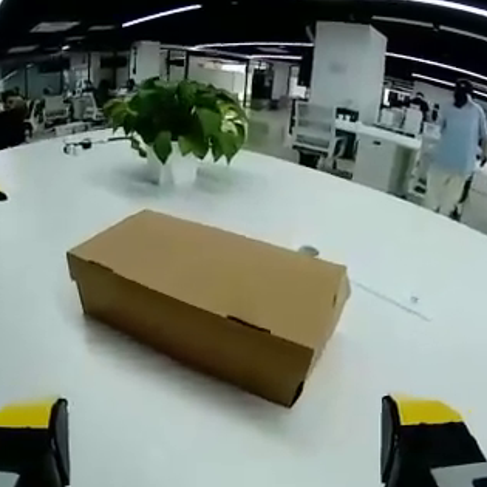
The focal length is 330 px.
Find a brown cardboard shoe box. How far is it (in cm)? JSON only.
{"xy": [237, 306], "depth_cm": 29.3}
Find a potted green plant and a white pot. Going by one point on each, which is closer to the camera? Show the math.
Potted green plant: at (184, 121), depth ~ 72.6 cm
White pot: at (178, 172), depth ~ 84.1 cm
Depths: 72.6 < 84.1
Closer: potted green plant
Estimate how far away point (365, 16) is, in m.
3.864
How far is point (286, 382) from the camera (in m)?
0.281
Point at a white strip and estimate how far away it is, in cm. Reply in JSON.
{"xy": [192, 8], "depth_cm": 442.2}
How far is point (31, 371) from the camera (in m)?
0.306
